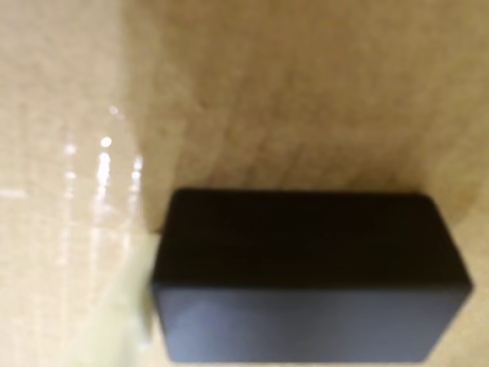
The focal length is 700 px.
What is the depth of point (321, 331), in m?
0.098
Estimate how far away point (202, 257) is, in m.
0.092
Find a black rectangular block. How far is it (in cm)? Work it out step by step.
Position in the image: (267, 277)
Opposite edges: (153, 275), (468, 275)
Apparent size = 468 - 153 = 315 px
Actual size ≈ 4.1 cm
Distance = focal length * actual size / apparent size = 700 * 4.1 / 315 = 9.1 cm
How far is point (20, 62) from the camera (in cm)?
8.7
